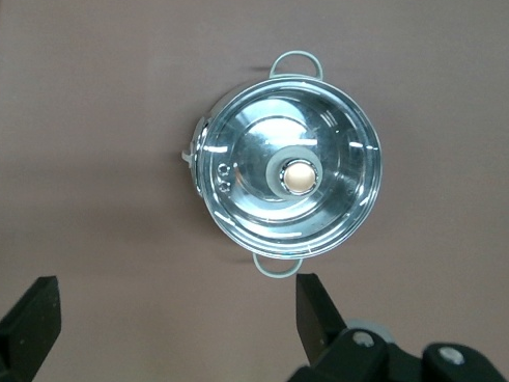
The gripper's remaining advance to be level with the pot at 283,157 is 327 mm.
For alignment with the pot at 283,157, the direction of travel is right.
